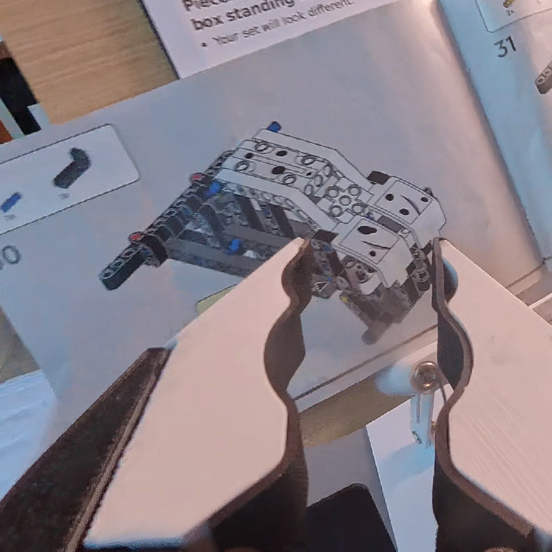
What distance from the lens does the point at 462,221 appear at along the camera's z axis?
0.625 feet

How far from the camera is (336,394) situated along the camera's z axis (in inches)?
7.65

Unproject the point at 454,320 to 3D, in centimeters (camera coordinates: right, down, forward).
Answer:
(3.8, 0.9, 9.8)

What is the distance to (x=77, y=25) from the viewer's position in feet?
0.612

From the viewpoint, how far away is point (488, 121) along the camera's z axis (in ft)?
0.626

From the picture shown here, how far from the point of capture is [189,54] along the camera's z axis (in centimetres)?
18.7

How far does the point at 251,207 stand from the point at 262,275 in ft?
0.228

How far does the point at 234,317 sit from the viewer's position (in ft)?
0.350

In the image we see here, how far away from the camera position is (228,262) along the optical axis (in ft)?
0.607

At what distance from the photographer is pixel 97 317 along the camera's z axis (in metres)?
0.185

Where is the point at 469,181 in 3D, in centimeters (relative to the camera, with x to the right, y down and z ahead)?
(8.0, -3.9, 19.1)

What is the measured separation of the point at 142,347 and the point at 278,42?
11.8cm

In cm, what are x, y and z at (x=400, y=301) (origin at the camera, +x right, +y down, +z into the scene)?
(5.0, 1.0, 18.8)

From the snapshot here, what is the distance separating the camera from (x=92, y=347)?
0.186 m
